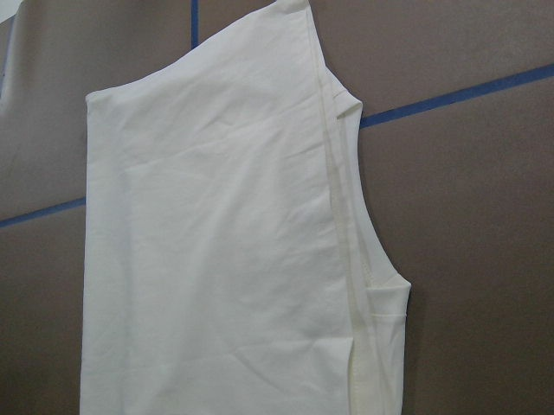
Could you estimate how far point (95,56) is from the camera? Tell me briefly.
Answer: Roughly 56.5 cm from the viewpoint.
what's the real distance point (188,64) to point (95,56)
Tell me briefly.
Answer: roughly 18.1 cm
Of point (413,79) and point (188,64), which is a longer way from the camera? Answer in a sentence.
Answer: It's point (188,64).
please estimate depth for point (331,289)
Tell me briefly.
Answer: Roughly 32.4 cm from the viewpoint.
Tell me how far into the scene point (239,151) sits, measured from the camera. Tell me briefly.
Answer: 40.3 cm from the camera.
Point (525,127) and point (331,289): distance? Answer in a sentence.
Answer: The distance is about 19.1 cm.
